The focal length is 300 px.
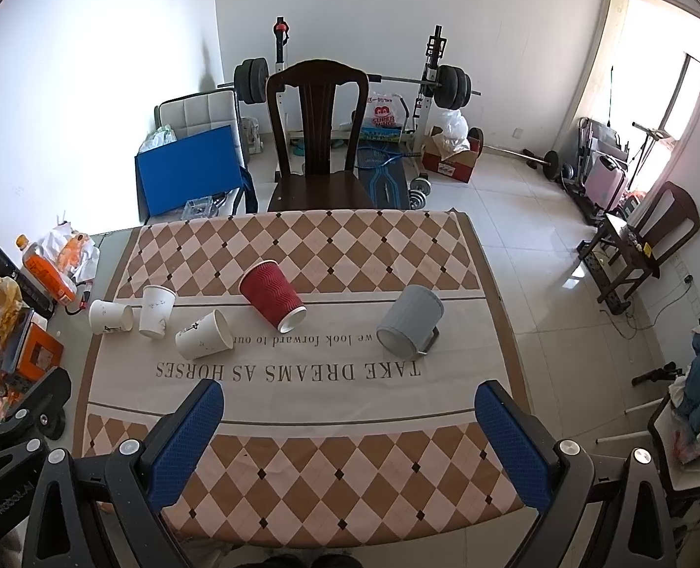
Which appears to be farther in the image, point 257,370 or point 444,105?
point 444,105

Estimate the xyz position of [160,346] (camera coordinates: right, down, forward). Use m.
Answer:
(-0.373, 0.120, 0.504)

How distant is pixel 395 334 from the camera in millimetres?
472

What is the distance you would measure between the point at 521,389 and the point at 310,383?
1.305 feet

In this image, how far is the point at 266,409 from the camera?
0.457m

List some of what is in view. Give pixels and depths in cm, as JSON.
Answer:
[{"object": "grey mug", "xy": [410, 321], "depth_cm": 47.8}]

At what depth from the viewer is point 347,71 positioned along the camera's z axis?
1.030m

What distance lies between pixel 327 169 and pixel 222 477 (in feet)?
4.217

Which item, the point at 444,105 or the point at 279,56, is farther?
the point at 444,105

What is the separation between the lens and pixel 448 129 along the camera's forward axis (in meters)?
1.814

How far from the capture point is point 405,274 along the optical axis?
0.631m

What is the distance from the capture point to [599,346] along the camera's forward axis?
131.8 centimetres

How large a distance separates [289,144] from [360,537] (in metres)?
2.435

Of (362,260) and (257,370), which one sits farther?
(362,260)

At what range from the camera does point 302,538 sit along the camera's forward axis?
334 mm

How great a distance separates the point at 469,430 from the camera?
0.446 meters

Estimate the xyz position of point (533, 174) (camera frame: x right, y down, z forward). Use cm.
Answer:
(169.5, -102.6, 229.9)

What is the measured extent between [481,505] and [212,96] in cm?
161.7
